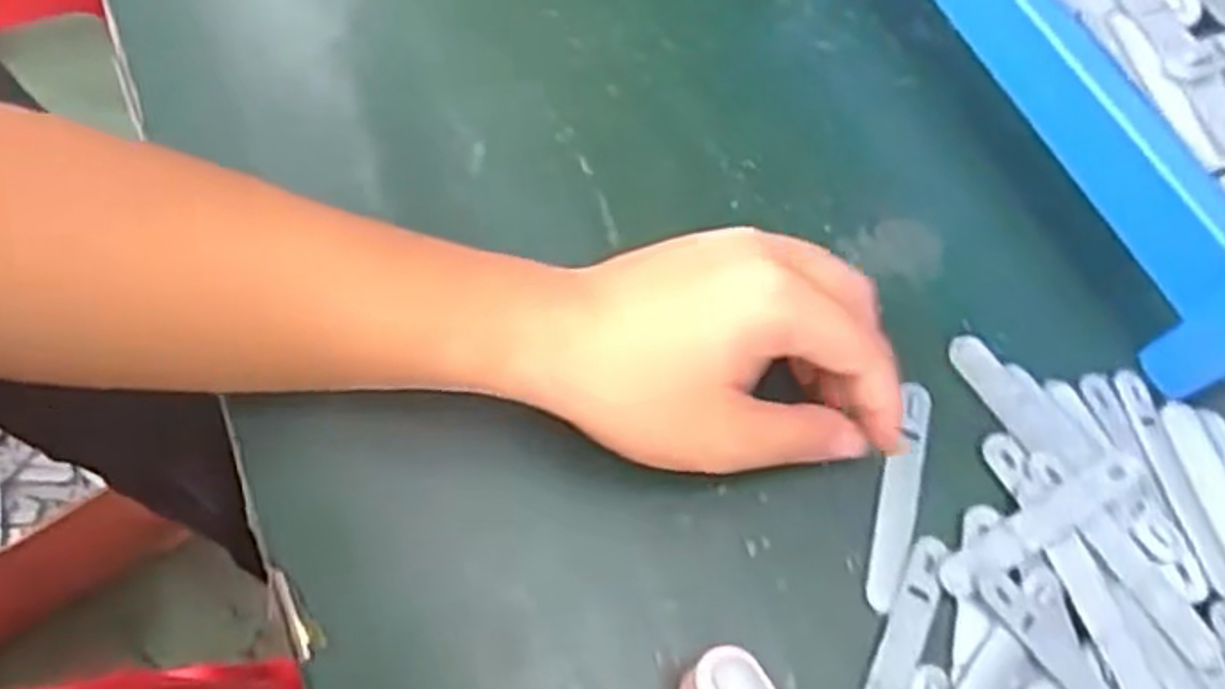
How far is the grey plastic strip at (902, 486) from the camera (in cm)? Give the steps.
Edge pixels: (916, 384), (880, 616)
Real size: about 9.4 cm
Apparent size = sqrt((916 - 880)^2 + (616 - 384)^2) = 235 px
Focal length: about 1050 px
Distance = focal length * real size / apparent size = 1050 * 9.4 / 235 = 42.0 cm
